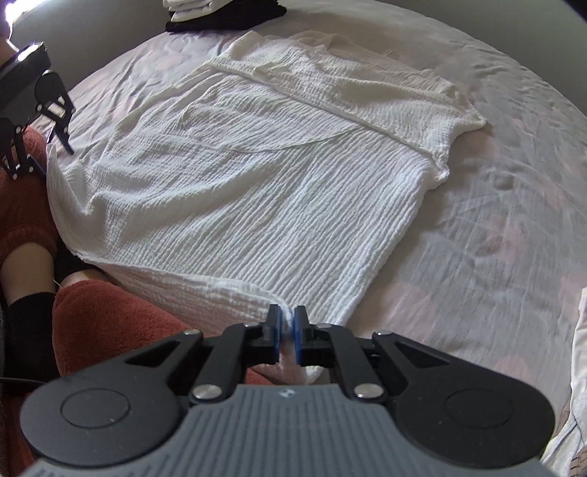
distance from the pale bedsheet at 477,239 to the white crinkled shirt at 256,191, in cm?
26.2
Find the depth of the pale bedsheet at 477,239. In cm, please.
26.5
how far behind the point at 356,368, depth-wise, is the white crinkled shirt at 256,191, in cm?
23.5
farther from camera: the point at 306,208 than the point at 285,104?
no
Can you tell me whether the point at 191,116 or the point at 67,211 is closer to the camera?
point at 67,211
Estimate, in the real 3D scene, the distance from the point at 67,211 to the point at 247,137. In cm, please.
27.1
